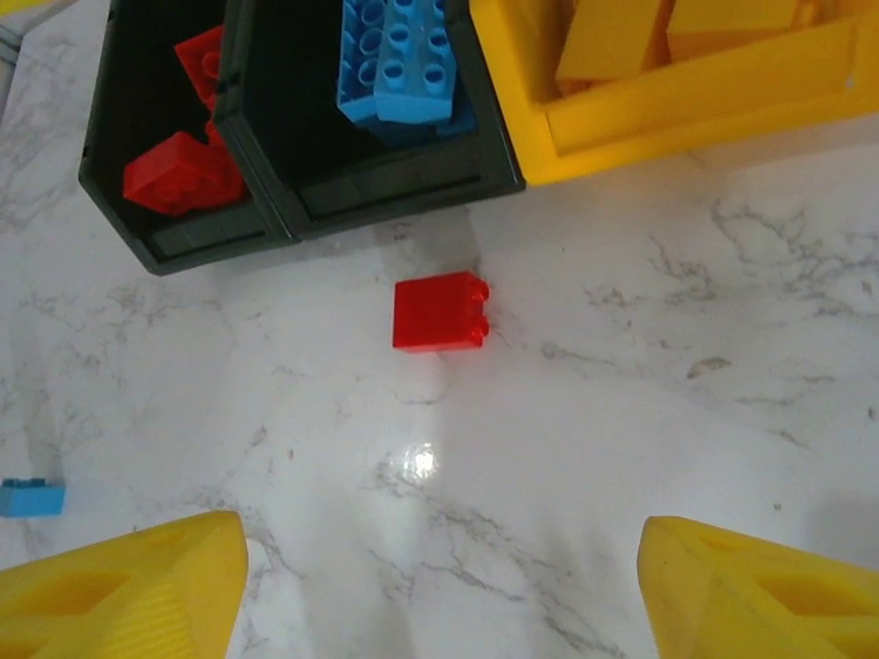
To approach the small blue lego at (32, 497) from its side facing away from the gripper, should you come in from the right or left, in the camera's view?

Left

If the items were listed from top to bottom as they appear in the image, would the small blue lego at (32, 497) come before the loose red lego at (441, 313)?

No

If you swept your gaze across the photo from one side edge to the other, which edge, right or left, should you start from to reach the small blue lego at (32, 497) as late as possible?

Right

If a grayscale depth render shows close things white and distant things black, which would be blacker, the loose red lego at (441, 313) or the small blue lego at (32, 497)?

The small blue lego

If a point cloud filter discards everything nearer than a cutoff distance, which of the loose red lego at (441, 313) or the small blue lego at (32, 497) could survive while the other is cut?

The small blue lego

